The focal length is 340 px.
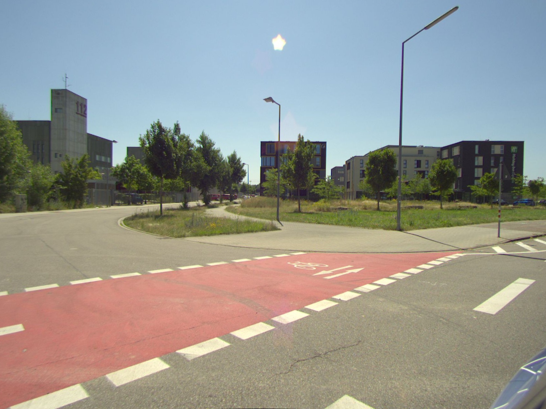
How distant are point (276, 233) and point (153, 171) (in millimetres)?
12137

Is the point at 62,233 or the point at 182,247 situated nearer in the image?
the point at 182,247

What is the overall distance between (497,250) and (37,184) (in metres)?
31.7

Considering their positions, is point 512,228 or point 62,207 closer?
point 512,228

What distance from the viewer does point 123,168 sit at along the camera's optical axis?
4714 cm

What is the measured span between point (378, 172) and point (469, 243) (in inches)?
1076

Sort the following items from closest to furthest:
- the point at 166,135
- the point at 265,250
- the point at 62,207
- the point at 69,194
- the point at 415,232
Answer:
1. the point at 265,250
2. the point at 415,232
3. the point at 166,135
4. the point at 62,207
5. the point at 69,194

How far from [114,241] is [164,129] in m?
13.5

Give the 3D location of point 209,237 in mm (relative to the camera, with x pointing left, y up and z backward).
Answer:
(2438, -1200, -12902)

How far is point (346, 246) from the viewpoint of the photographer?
419 inches

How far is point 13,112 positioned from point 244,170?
41180mm

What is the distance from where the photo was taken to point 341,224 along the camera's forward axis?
17.7m

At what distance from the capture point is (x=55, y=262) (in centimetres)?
742

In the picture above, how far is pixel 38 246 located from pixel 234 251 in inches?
227

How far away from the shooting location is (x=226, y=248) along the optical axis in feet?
33.6

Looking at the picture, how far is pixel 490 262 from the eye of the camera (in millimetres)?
8405

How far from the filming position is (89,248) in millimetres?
9425

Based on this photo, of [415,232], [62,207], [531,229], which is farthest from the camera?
[62,207]

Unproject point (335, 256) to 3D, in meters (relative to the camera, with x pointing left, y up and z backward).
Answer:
(-1.63, -1.31, -8.98)

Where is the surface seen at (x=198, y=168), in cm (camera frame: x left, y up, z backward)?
(727, 337, -3289)

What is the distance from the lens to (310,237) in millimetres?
12770

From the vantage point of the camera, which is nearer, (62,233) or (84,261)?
(84,261)

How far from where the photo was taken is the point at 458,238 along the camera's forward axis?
13.1 meters
